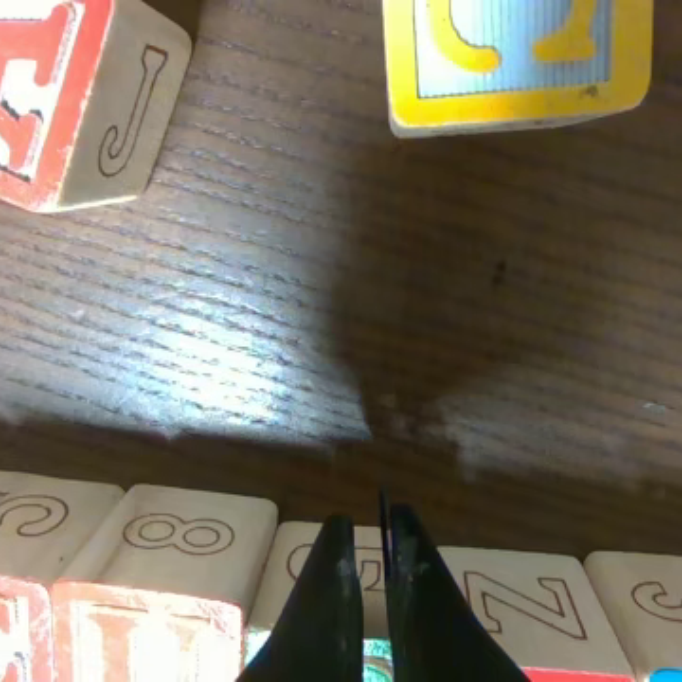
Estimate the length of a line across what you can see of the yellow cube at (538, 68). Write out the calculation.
True size ≈ 3.0 cm
Endpoints: (387, 68), (650, 68)
Apparent size = 650 − 387 = 263 px
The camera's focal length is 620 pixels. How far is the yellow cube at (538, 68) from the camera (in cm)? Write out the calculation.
Depth = focal length × true size / apparent size = 620 × 3.0 / 263 = 7.1 cm
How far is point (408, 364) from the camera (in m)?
0.112
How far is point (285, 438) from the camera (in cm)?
11.7
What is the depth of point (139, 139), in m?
0.094
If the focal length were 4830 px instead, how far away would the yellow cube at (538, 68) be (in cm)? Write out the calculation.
Depth = focal length × true size / apparent size = 4830 × 3.0 / 263 = 55.1 cm
